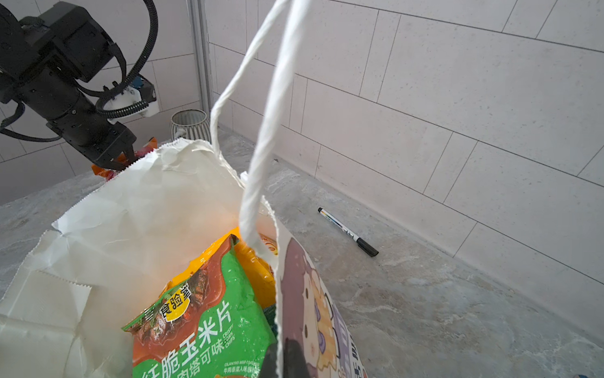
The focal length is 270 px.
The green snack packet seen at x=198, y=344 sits 17.8 cm from the camera.
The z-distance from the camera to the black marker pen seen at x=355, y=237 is 51.9 cm.
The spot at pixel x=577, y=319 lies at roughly 46.3 cm from the camera.
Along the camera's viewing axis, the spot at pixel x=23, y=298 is 18.4 cm out.
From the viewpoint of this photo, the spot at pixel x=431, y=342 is 39.6 cm away.
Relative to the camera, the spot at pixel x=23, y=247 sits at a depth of 42.5 cm.
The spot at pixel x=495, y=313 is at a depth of 44.7 cm.
